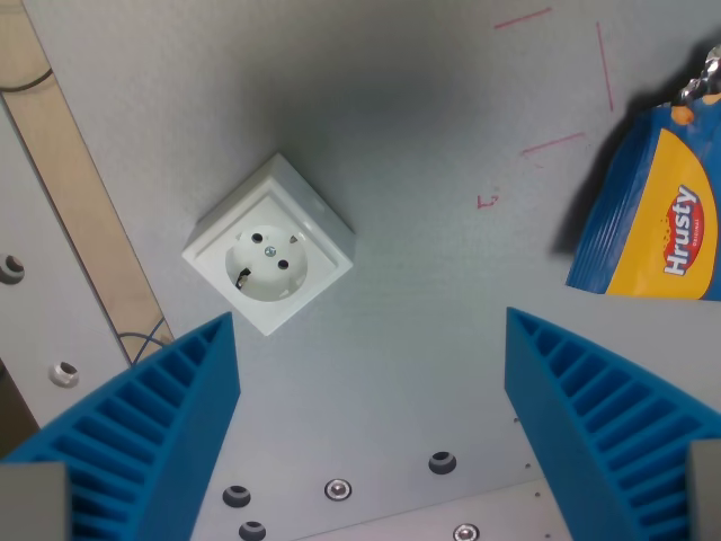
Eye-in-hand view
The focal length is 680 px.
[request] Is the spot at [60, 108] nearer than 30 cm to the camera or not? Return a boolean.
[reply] False
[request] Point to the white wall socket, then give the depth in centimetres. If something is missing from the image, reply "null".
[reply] [268, 245], 41.6 cm
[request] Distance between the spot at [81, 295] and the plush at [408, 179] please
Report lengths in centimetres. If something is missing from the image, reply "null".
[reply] null
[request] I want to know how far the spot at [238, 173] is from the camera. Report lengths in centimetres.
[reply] 43.6 cm
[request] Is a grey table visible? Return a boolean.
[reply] True
